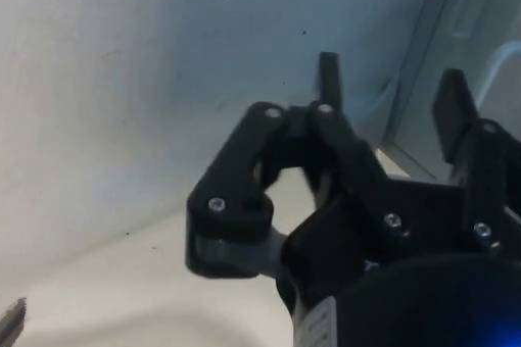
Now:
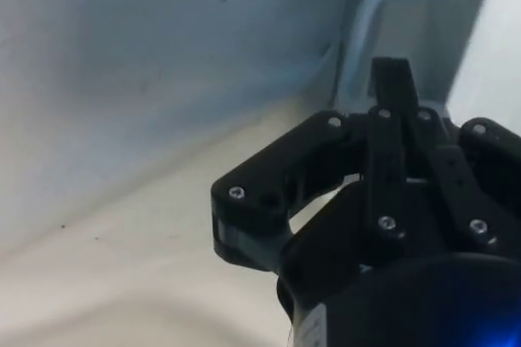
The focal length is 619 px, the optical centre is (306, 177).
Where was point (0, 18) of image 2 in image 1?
[108, 33]
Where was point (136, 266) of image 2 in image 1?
[182, 278]
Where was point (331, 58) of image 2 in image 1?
[388, 95]
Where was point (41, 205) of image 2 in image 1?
[110, 212]
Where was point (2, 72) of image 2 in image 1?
[100, 84]
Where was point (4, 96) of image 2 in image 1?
[98, 106]
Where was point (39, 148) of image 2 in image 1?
[119, 157]
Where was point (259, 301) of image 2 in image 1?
[286, 323]
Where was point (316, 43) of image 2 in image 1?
[377, 80]
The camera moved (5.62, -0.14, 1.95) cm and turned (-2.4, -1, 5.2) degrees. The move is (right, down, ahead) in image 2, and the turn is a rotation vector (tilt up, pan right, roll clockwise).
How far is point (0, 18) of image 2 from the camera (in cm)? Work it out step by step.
Same point in image 1: (108, 33)
Lens distortion: small
Without the rotation = (108, 33) rotated by (2.4, 1, -5.2) degrees = (104, 25)
Parallax in x = 104 − 0 = 104 px
Pixels from centre = 104 − 306 = -202 px
Depth = (focal length × move right − pixels from centre × move ahead) / parallax = (619 × 5.62 − (-202) × 1.95) / 104 = (3478.78 − (-393.9)) / 104 = 3872.68 / 104 = 37.2 cm
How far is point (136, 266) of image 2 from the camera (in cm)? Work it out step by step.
Same point in image 1: (182, 278)
Lens distortion: small
Without the rotation = (182, 278) rotated by (2.4, 1, -5.2) degrees = (202, 262)
Parallax in x = 202 − 136 = 66 px
Pixels from centre = 202 − 306 = -104 px
Depth = (focal length × move right − pixels from centre × move ahead) / parallax = (619 × 5.62 − (-104) × 1.95) / 66 = (3478.78 − (-202.8)) / 66 = 3681.58 / 66 = 55.8 cm
